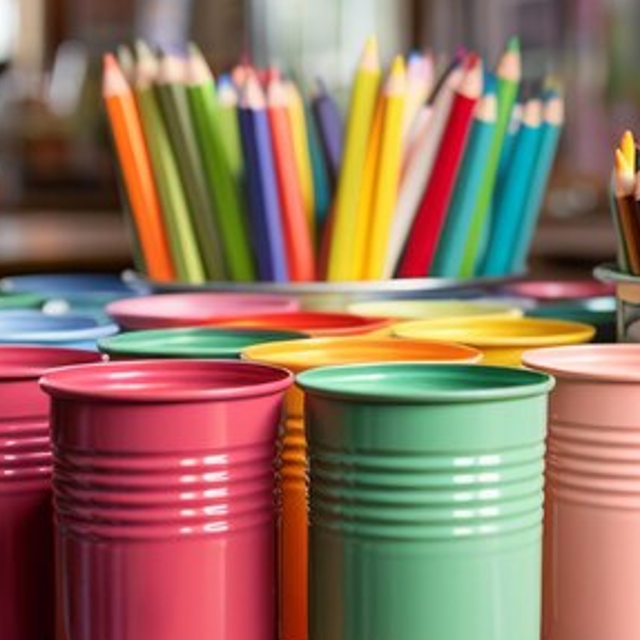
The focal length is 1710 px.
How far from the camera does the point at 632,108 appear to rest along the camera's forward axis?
4.76 m

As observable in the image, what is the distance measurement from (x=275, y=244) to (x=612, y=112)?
151 inches

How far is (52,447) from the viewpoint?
712 millimetres

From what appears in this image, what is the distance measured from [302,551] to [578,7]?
169 inches

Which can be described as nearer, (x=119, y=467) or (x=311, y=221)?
(x=119, y=467)

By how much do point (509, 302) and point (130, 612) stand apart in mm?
472

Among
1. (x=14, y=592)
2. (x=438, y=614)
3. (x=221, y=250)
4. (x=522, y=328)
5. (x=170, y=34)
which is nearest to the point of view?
(x=438, y=614)

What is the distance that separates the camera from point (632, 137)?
2.84 feet

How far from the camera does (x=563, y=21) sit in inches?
197

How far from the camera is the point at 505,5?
5.29 meters

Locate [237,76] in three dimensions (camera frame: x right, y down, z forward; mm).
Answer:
(-55, -162, 1145)

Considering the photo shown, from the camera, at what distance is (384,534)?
655 millimetres

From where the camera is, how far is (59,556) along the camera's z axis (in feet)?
2.32

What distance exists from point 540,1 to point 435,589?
4.61m

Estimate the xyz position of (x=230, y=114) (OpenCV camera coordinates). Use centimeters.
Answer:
(-6, -13, 112)

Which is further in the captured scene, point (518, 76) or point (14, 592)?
point (518, 76)

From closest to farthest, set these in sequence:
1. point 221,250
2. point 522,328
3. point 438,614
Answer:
point 438,614 < point 522,328 < point 221,250

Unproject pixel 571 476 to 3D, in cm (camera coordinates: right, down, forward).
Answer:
(11, 7, 74)

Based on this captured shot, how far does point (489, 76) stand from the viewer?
3.83 ft

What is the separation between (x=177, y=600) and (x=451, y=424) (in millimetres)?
130

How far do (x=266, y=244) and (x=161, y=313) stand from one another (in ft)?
0.48

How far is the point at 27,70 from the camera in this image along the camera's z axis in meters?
7.05

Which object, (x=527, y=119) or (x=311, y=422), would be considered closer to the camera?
(x=311, y=422)
